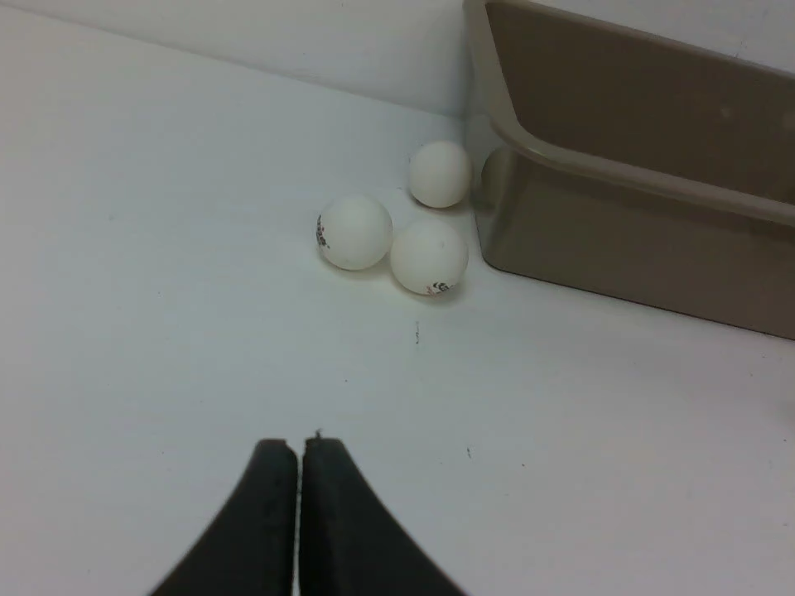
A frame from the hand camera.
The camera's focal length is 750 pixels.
The physical width of the plain ball near [439, 168] comes out to 4 centimeters.
Of the plain ball near [439, 168] and the table tennis ball near [354, 226], the more distant from the viewpoint is the plain ball.
The table tennis ball near [354, 226] has a width of 4 centimeters.
